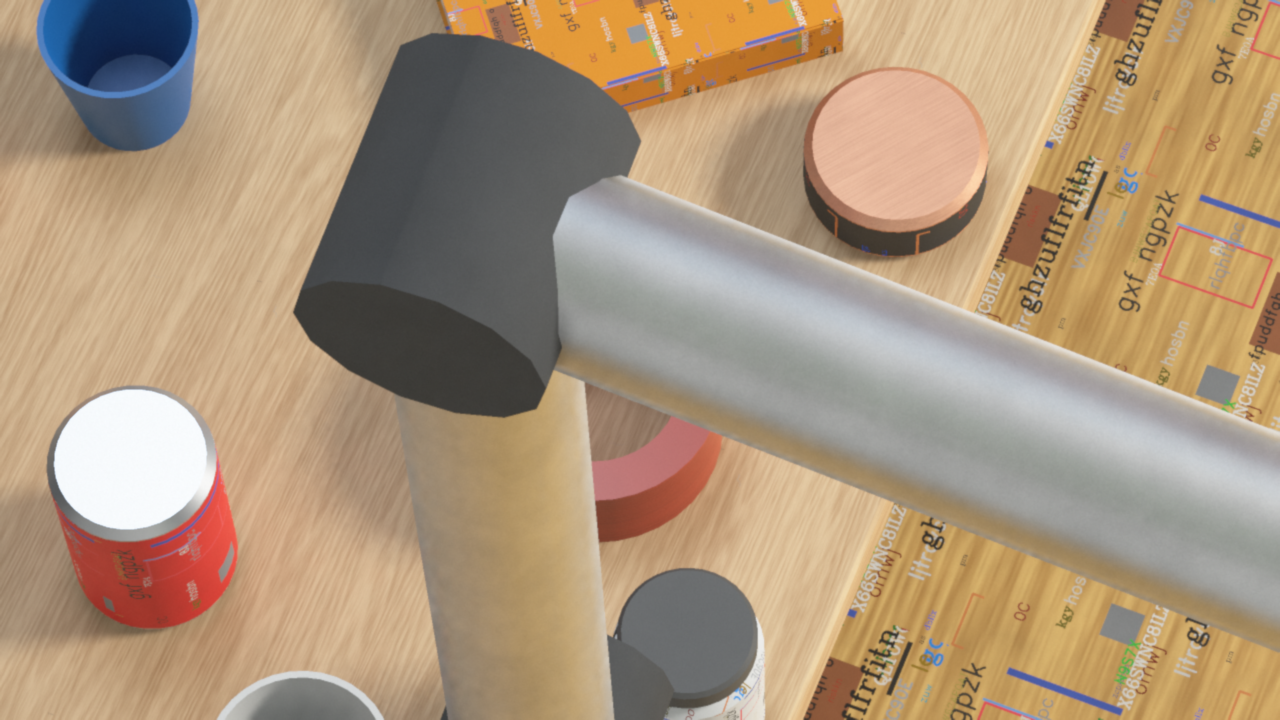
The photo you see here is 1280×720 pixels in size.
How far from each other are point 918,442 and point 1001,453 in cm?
2.7

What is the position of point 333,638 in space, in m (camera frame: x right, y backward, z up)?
(-0.137, -2.416, -0.125)

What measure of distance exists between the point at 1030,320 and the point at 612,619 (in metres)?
1.055

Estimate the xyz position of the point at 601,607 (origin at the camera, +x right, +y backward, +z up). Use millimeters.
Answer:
(-15, -2039, -94)

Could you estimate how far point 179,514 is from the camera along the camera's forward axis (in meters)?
2.325

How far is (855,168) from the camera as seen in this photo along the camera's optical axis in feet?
8.102

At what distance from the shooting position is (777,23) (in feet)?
8.223

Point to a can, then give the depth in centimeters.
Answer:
(143, 506), 232.5 centimeters

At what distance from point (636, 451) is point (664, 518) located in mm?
46

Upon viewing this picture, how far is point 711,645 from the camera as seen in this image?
2.300 meters

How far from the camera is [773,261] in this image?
173.6cm

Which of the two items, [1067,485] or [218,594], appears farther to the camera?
[218,594]

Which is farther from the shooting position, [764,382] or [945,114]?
[945,114]

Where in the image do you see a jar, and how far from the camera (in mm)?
(699, 643), 2301 mm

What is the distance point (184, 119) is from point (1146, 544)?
2.931ft

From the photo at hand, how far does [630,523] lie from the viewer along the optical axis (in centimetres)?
241.8

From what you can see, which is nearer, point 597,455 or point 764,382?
point 764,382

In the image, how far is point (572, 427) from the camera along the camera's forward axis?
6.103 feet

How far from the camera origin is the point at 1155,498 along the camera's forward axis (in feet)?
5.665
